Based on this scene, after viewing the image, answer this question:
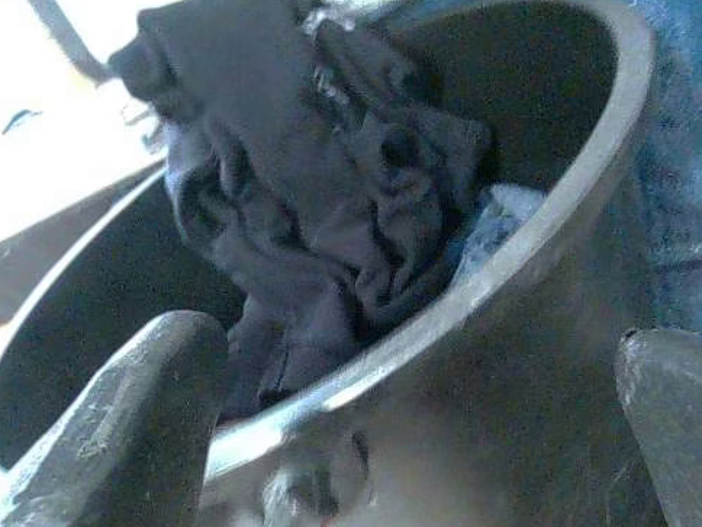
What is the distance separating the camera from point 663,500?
85 mm

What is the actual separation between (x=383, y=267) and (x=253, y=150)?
83mm

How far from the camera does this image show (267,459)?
0.108 meters

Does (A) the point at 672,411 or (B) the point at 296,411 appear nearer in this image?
(A) the point at 672,411

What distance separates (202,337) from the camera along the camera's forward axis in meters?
0.096

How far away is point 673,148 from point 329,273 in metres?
0.205

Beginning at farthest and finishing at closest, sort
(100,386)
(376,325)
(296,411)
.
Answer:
(376,325) > (296,411) > (100,386)

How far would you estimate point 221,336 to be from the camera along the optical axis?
0.107 metres

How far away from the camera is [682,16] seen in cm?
28.7

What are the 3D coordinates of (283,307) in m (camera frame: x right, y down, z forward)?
(-0.034, 0.022, 0.302)

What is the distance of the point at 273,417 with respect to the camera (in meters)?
0.109

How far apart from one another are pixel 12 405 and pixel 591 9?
0.935ft

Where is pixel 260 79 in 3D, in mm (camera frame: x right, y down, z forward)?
(-43, -87, 285)

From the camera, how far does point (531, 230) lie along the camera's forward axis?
11.8 cm

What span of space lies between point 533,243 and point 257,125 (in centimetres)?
19.7

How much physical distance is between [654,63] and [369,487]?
14.2cm

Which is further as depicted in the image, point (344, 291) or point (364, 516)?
point (344, 291)

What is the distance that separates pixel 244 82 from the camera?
0.927ft

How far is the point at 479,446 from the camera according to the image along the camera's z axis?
0.452 feet

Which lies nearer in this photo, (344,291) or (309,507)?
(309,507)

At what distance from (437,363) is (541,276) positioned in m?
0.027

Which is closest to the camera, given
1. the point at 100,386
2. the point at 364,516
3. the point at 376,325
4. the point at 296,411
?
the point at 100,386

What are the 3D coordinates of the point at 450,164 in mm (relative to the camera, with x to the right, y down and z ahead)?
(51, -50, 300)
